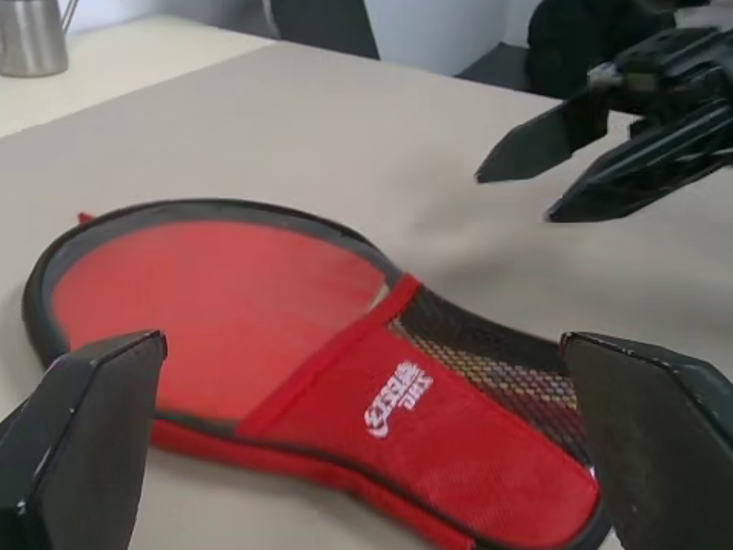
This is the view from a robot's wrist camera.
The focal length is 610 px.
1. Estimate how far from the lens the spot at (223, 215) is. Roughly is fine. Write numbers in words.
Thirty-four centimetres
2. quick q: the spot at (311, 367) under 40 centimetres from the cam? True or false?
True
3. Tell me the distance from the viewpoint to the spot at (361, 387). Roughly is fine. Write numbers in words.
Twenty-three centimetres
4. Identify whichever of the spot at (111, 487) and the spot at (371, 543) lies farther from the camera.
The spot at (371, 543)
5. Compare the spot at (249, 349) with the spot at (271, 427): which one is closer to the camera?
The spot at (271, 427)
